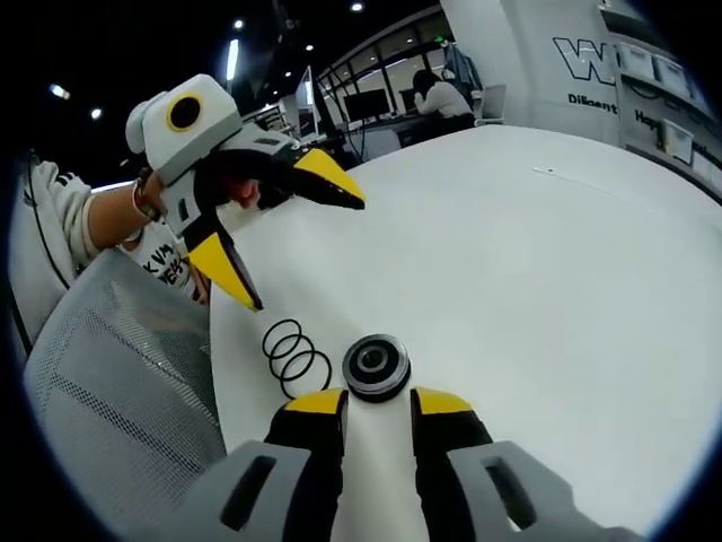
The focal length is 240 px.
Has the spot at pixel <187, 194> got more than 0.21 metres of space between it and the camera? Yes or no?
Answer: No
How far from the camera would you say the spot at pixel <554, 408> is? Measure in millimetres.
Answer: 93 millimetres
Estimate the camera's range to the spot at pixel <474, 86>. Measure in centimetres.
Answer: 158.3 centimetres
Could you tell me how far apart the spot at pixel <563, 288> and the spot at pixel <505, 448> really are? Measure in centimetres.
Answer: 16.3 centimetres
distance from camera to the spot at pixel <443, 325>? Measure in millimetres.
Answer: 166 millimetres
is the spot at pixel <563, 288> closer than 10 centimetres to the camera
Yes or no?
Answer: No
